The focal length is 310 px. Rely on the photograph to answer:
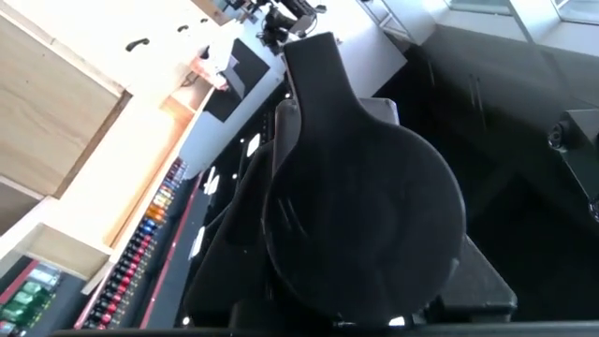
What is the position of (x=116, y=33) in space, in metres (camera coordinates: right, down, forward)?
(-0.344, -0.252, 0.571)

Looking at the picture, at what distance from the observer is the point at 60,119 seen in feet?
1.877

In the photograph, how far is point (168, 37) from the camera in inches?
29.91

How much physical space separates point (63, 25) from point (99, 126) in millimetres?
178

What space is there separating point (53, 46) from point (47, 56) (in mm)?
23

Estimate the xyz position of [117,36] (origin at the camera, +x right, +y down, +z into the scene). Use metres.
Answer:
(-0.338, -0.242, 0.563)

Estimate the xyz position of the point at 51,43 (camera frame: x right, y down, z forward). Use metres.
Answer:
(-0.422, -0.211, 0.516)

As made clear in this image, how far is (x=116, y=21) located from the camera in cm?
59.8

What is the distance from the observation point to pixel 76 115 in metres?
0.571

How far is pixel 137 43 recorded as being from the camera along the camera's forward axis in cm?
61.0

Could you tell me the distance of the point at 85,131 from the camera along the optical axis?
1.924 ft

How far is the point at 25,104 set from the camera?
554 mm

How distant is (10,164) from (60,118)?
14.7 cm

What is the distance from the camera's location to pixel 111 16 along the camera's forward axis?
23.50 inches

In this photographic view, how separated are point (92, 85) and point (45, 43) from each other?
0.299ft

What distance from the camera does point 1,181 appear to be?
0.609 meters
